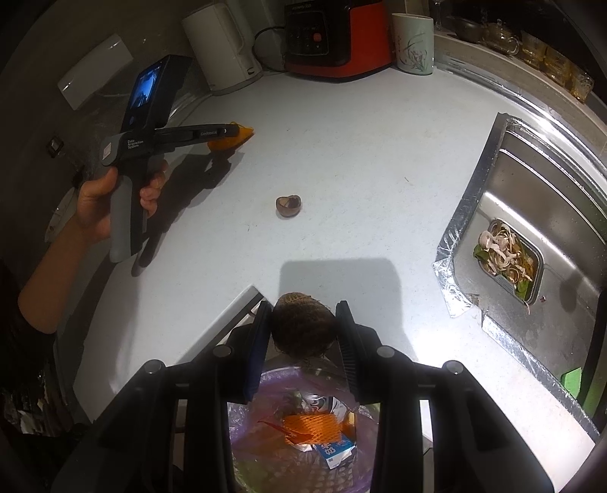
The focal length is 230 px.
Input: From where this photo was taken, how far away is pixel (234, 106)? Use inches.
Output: Depth: 16.0 in.
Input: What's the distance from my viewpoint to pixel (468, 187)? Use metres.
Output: The depth is 0.199 m.
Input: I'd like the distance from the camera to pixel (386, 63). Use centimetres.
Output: Looks like 35.3 cm.
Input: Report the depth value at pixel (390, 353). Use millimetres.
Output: I'd say 74 mm.
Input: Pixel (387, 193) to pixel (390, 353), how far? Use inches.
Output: The distance is about 7.0 in.
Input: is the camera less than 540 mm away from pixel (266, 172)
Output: Yes
